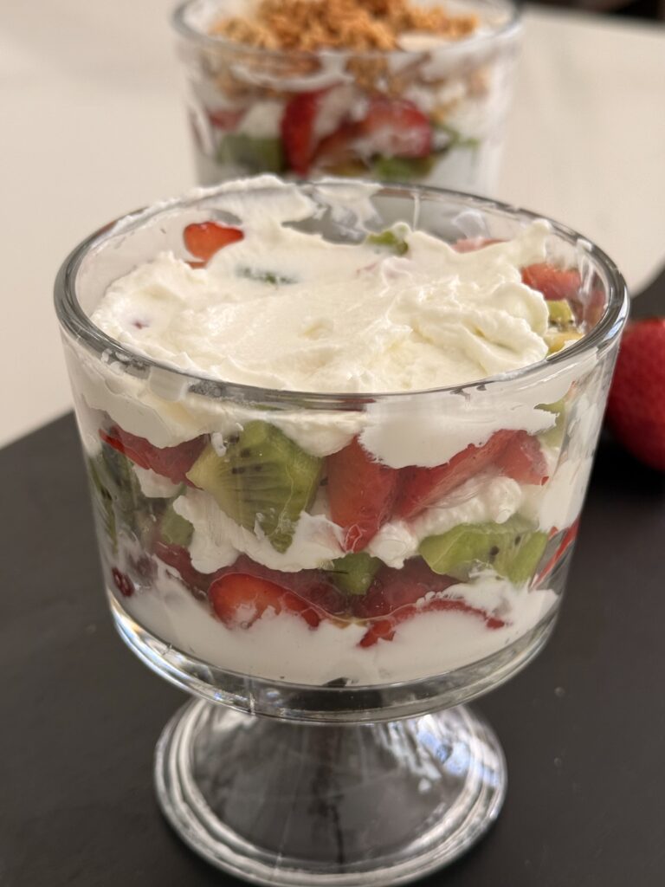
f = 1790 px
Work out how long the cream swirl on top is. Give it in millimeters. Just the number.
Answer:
80
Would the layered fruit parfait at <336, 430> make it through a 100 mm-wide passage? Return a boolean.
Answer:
true
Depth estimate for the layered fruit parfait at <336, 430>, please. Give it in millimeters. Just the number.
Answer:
274
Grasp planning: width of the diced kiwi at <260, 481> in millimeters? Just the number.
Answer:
19
